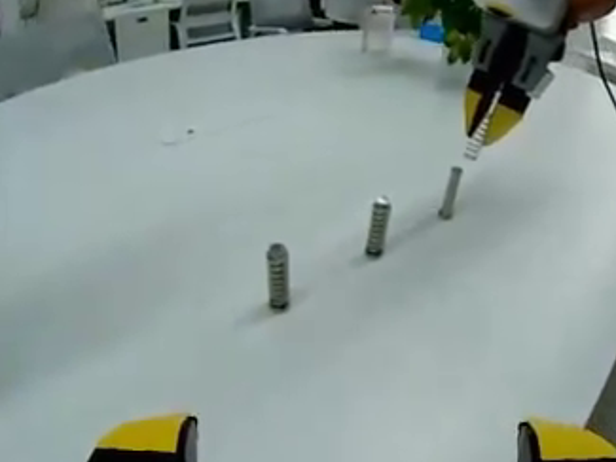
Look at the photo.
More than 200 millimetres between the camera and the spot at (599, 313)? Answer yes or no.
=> Yes.
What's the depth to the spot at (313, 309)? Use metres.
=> 0.306
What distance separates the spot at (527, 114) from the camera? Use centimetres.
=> 74.4
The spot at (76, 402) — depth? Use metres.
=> 0.226
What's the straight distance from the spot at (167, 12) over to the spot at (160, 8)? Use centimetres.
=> 6.7
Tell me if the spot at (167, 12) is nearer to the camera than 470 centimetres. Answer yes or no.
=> Yes.
